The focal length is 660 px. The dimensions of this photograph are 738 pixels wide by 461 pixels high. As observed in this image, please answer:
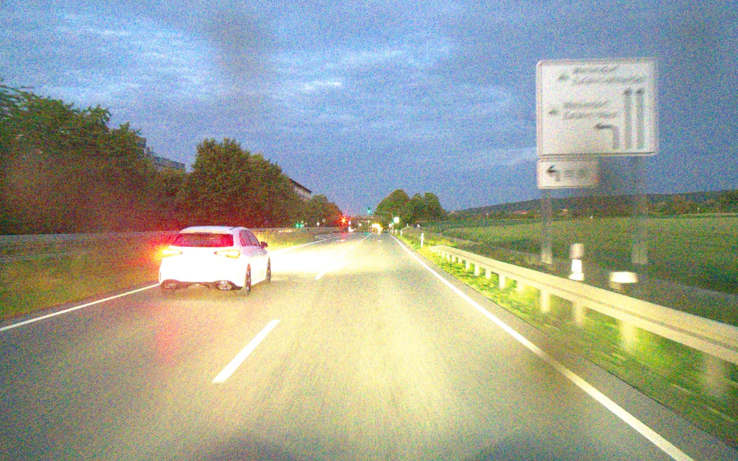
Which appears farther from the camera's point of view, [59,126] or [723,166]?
[59,126]

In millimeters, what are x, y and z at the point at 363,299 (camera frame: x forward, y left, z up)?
(13633, 117, -1356)

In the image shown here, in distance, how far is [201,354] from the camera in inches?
302

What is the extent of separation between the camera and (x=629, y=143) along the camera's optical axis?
46.4 feet

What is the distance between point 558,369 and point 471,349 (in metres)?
1.46

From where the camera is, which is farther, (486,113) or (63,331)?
(486,113)

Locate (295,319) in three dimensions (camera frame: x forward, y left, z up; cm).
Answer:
(1067, 120, -136)

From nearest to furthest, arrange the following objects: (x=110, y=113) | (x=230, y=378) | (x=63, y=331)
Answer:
(x=230, y=378) < (x=63, y=331) < (x=110, y=113)

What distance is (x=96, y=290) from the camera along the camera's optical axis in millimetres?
13488

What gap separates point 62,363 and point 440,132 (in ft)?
32.0

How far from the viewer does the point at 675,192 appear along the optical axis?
13.9 metres

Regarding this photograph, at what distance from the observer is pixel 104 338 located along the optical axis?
8.69 metres

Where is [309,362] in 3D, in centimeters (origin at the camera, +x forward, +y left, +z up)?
(732, 66, -140)

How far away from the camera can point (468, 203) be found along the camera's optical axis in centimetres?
1472

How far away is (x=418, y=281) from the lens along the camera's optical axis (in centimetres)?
1794

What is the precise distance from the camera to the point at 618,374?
22.3 feet

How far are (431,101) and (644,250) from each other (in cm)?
2357

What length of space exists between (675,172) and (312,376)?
34.1ft

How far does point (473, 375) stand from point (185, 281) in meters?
7.03

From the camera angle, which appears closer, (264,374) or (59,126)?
(264,374)

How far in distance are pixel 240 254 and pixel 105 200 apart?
39086mm

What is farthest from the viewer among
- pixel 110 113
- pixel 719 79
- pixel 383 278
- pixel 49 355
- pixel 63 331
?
pixel 110 113

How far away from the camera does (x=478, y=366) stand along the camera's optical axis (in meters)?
7.13
